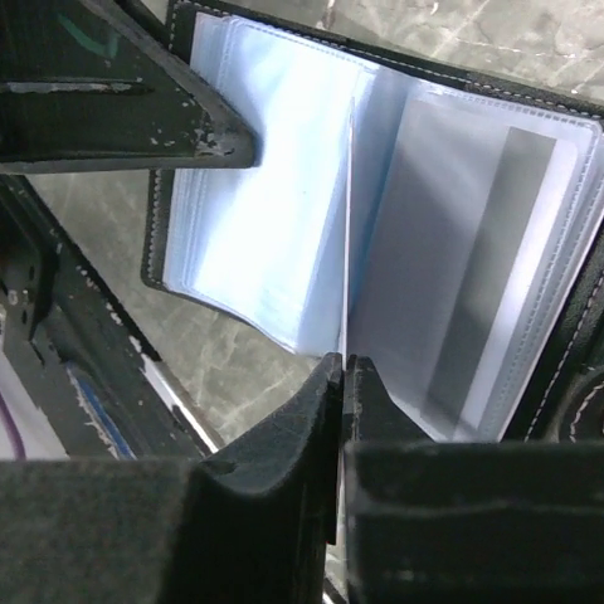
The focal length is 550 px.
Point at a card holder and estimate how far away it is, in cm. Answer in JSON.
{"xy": [521, 364], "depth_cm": 13.9}
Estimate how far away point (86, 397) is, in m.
0.317
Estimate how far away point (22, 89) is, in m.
0.153
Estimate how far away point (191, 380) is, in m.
0.254
